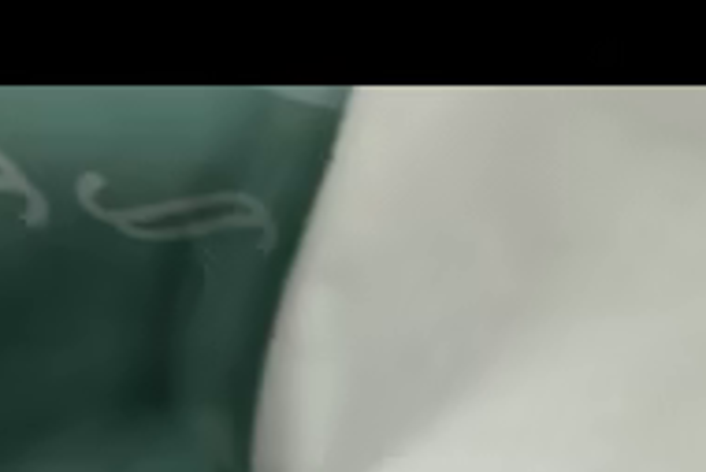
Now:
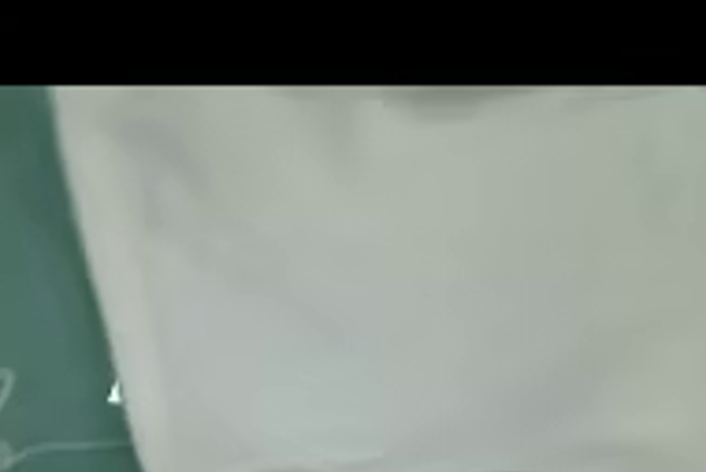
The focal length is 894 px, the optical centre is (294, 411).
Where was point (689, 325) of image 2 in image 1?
out of view
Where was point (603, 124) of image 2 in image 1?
out of view
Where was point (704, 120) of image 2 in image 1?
out of view
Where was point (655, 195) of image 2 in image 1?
out of view
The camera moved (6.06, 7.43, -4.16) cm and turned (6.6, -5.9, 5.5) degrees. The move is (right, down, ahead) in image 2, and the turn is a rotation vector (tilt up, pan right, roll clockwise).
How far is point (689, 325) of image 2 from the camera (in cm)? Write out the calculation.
In image 1: out of view, so can't triangulate
Depth by eye ≈ 36.7 cm
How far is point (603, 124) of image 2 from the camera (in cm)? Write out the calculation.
In image 1: out of view, so can't triangulate
Depth by eye ≈ 27.7 cm
